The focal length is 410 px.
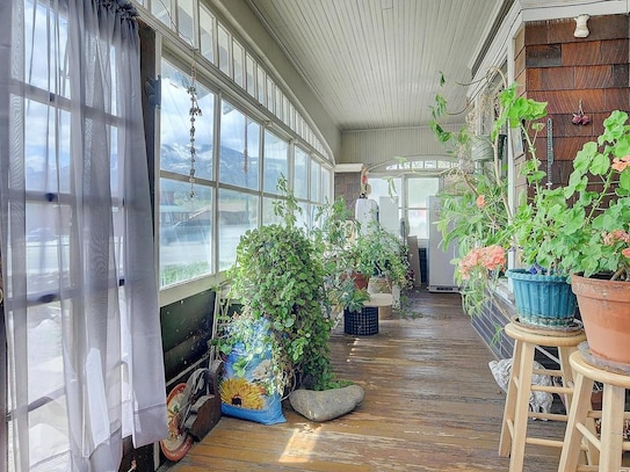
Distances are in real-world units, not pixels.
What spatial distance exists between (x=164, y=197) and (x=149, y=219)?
0.53 m

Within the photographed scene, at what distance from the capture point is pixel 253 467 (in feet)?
6.30

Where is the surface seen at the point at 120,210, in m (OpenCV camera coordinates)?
(-0.72, -0.09, 1.53)

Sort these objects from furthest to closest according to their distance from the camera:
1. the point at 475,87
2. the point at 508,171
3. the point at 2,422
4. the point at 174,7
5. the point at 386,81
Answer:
the point at 386,81 → the point at 475,87 → the point at 508,171 → the point at 174,7 → the point at 2,422

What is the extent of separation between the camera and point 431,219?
7.10 metres

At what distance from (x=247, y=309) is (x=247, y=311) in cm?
1

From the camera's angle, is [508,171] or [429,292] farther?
[429,292]

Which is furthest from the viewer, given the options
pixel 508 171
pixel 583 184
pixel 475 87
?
pixel 475 87

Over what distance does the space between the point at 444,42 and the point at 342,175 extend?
4.02 meters

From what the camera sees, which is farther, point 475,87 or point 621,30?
point 475,87

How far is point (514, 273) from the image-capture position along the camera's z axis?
165 centimetres

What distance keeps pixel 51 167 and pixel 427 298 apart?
5579 millimetres

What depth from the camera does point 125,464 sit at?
1672mm

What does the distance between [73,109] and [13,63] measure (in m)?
0.19

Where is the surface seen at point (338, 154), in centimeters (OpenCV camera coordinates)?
(45, -155, 787)

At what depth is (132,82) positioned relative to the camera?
60.5 inches

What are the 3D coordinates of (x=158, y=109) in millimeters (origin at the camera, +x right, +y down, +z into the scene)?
(-719, -581, 1906)

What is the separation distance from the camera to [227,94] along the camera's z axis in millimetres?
2882

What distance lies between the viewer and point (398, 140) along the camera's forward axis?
7828 mm

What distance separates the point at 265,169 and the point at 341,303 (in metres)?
1.38

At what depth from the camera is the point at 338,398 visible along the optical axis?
2.43 meters

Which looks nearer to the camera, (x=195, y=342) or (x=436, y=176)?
(x=195, y=342)

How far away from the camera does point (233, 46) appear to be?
306cm
